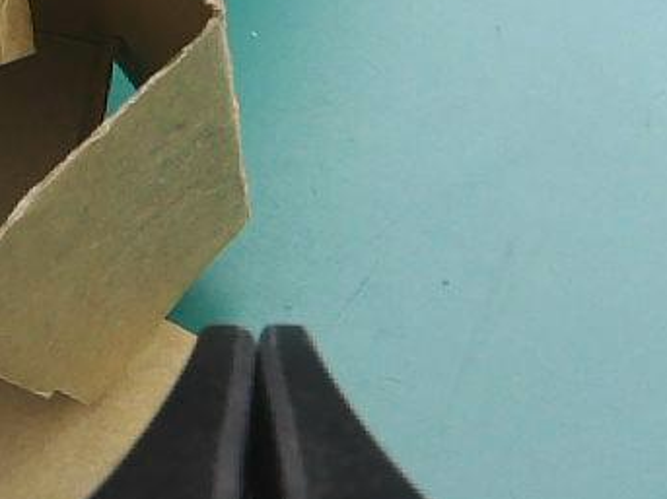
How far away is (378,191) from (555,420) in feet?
0.424

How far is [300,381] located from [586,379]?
350 millimetres

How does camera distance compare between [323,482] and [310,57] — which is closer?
[323,482]

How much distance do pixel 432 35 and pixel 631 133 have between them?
4.50 inches

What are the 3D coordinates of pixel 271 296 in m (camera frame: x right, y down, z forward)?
(-0.028, 0.021, 0.433)

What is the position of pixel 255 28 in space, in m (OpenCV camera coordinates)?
(-0.042, -0.121, 0.516)

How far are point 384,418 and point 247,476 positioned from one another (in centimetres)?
31.2

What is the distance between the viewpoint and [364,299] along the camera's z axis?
0.438m

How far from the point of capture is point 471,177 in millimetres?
481

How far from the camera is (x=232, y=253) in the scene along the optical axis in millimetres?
442

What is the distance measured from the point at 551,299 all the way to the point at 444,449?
9.1 centimetres

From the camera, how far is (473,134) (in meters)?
0.495

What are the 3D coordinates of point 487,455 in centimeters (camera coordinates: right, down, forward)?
(6.1, 8.2, 40.9)

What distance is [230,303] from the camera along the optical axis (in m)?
0.429

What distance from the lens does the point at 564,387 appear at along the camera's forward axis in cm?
43.0

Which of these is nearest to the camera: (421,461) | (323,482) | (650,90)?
(323,482)

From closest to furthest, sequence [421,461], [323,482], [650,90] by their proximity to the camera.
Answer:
[323,482]
[421,461]
[650,90]

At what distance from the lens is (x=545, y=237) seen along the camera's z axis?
0.469 metres

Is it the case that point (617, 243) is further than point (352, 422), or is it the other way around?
point (617, 243)

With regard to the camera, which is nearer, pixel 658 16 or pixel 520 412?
pixel 520 412

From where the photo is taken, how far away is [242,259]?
44.1 cm

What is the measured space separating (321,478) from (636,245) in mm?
413

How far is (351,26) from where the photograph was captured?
0.525 metres
